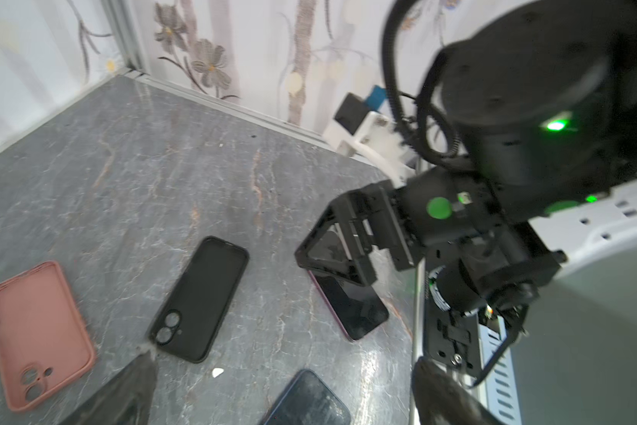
Could you tell me how far to the left or right the empty black phone case at pixel (200, 299) is from the fingers? Give it in inches. Roughly is fine. Leave out the unit. Use signs: + is left.
4
Estimate the left/right move needed to align the gripper with the empty salmon case at pixel (38, 334). Give it in inches. Roughly is fine. Leave out the unit. Count left as positive.
11
How far should I advance the hand so its fingertips are level with the empty salmon case at pixel (38, 334)? Give it in inches. Roughly is fine. Leave out the unit.
6
